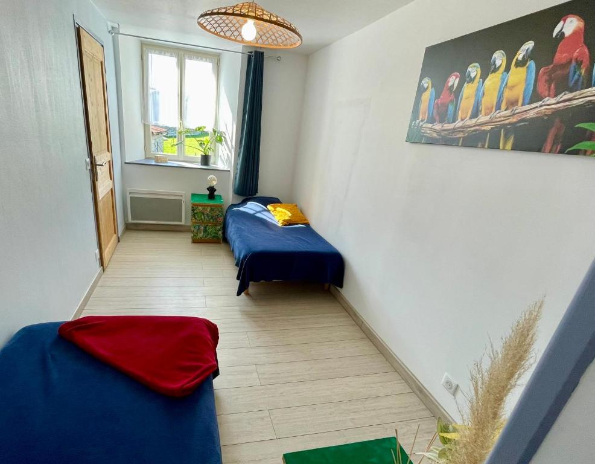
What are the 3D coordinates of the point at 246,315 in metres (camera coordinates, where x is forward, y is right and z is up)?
(2.63, -0.42, -0.69)

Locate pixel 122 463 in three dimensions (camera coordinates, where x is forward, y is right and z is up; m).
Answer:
(0.97, -0.54, -0.71)

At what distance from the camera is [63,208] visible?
201 centimetres

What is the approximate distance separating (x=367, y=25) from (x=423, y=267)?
6.76 ft

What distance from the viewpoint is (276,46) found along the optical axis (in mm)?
1720

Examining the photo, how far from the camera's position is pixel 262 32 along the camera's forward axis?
1759 millimetres

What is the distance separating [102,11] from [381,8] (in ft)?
8.35

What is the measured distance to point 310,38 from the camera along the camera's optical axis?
318 centimetres

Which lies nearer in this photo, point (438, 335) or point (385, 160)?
point (438, 335)

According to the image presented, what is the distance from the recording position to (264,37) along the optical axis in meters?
2.04

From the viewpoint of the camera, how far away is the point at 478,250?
5.22 feet

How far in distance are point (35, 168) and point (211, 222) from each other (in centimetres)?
231

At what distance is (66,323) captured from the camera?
149cm

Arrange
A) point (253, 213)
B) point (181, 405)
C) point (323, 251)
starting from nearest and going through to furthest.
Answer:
point (181, 405)
point (323, 251)
point (253, 213)

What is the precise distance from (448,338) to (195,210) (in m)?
3.06

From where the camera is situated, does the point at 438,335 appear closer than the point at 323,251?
Yes

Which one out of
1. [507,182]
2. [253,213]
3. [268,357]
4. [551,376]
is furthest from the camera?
[253,213]

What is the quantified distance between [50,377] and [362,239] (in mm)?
2129

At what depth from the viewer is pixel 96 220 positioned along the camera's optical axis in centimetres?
274

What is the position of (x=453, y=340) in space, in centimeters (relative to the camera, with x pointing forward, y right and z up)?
(172, 85, -59)

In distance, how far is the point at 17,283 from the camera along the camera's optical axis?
1466 mm

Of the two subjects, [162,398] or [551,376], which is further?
[162,398]

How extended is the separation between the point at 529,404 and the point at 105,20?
423cm
